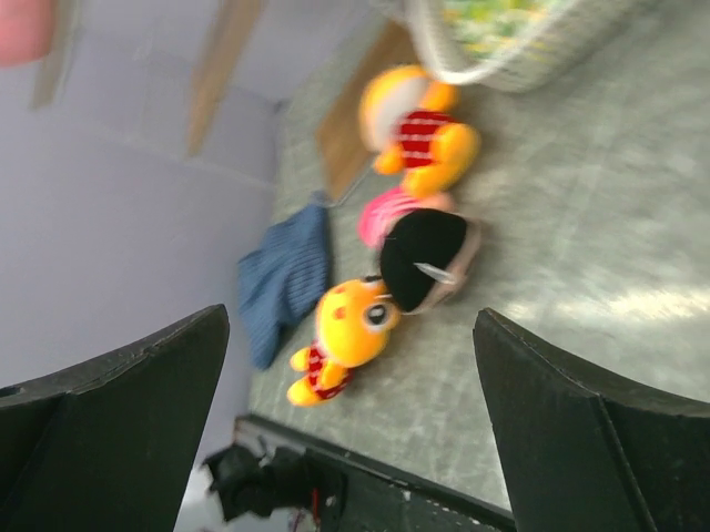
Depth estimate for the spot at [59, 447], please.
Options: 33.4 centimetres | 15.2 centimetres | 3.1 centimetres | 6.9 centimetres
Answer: 6.9 centimetres
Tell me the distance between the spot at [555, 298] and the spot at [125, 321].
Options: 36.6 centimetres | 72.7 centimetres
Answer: 72.7 centimetres
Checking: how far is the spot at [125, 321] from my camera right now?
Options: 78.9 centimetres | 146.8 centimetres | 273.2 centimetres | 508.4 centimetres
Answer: 78.9 centimetres
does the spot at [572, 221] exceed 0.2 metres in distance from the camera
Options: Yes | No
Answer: Yes
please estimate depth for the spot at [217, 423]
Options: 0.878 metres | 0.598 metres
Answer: 0.878 metres
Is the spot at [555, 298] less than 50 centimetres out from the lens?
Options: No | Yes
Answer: Yes
